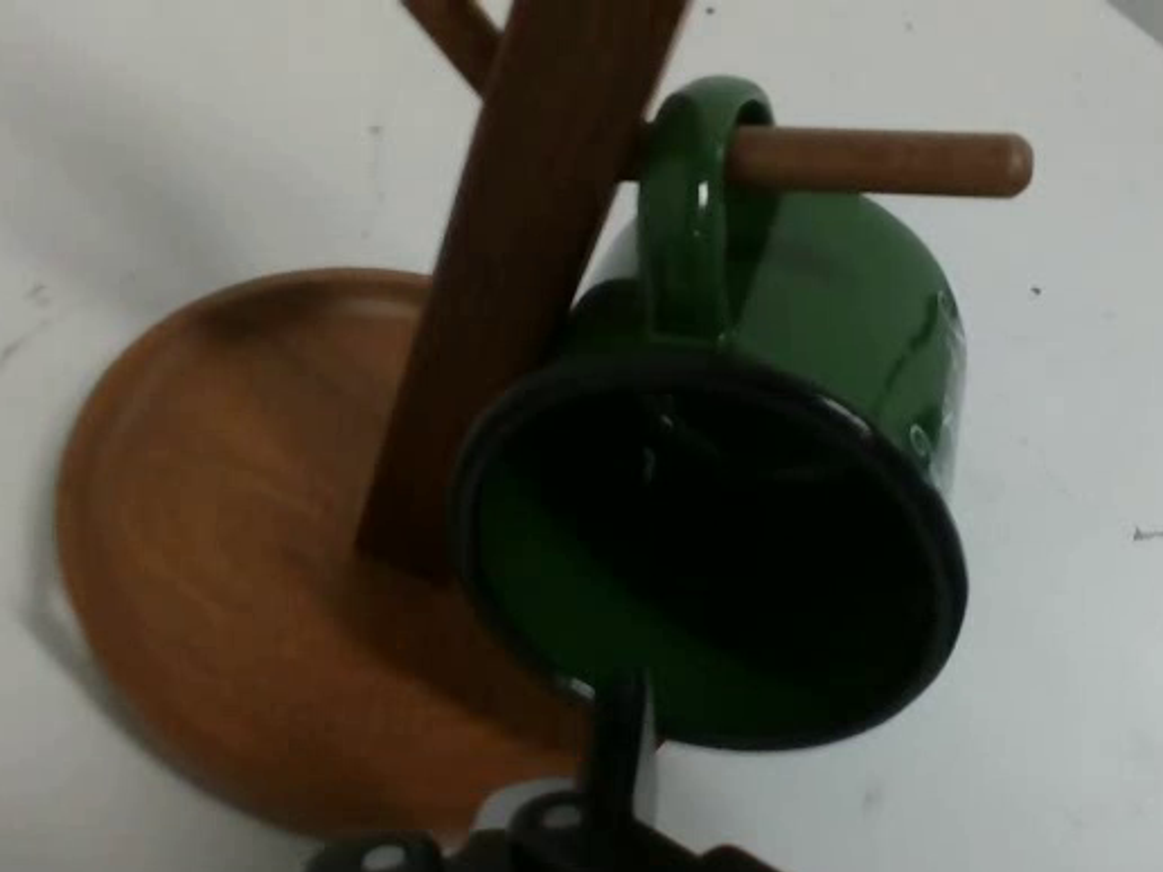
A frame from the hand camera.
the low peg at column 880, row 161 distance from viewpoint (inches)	8
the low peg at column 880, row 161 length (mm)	45
